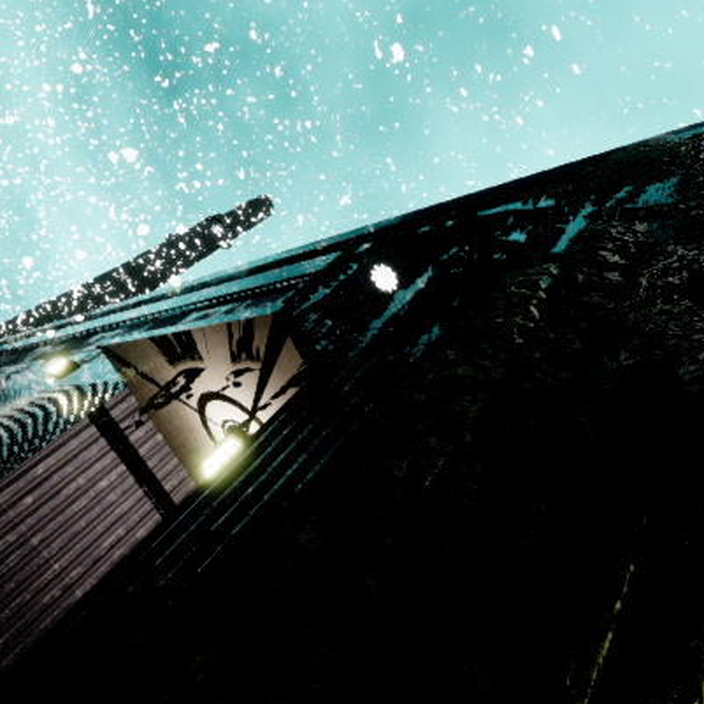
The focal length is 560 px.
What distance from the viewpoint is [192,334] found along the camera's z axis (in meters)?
4.49

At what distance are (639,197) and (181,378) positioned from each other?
3.90 metres

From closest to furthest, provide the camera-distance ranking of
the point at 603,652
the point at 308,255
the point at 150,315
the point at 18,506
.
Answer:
1. the point at 603,652
2. the point at 18,506
3. the point at 308,255
4. the point at 150,315

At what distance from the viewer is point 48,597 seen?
5.54 metres

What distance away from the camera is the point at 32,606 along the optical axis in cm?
545

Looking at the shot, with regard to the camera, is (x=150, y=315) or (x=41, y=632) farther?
(x=150, y=315)

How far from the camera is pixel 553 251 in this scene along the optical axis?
3080 mm

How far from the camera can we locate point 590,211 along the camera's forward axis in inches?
131

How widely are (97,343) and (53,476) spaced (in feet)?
18.3

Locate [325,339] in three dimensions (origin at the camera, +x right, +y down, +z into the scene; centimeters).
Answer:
(-18, -12, 416)

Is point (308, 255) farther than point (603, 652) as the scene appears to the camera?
Yes

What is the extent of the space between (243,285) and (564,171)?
15.7 ft

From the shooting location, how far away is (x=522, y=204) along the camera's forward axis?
4818mm

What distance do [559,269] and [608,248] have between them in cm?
35

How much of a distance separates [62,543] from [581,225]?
17.3ft

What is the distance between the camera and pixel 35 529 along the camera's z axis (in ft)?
18.0

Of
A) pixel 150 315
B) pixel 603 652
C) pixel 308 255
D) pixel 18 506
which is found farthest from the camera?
pixel 150 315

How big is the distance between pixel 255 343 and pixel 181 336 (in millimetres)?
921

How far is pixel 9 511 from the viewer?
534 cm

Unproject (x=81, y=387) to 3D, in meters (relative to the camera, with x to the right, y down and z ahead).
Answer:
(-3.20, 0.36, 7.09)

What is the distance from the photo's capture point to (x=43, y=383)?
28.3 feet

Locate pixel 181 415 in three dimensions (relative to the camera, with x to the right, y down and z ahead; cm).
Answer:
(-159, 55, 558)

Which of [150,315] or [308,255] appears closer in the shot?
[308,255]
